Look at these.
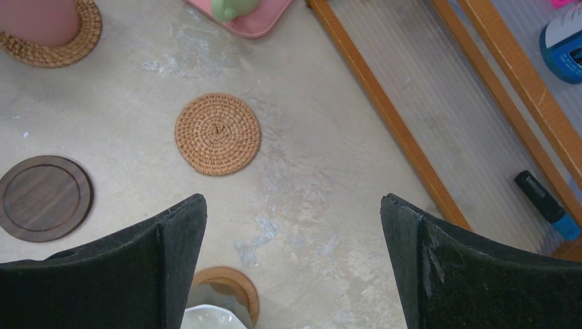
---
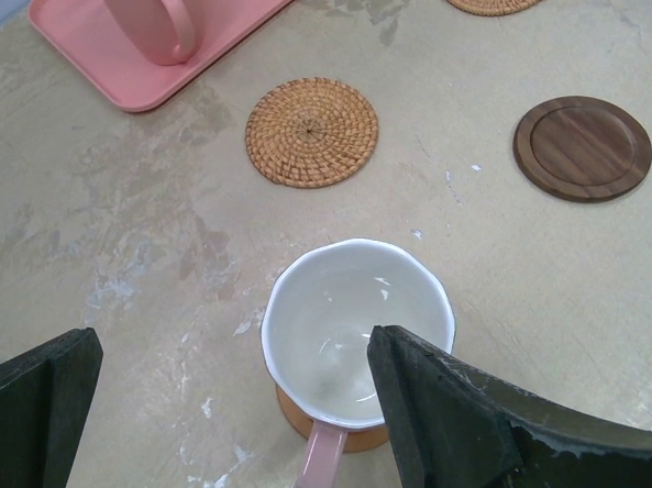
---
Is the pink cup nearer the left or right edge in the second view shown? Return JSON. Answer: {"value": "left"}
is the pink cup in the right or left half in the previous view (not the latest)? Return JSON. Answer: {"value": "left"}
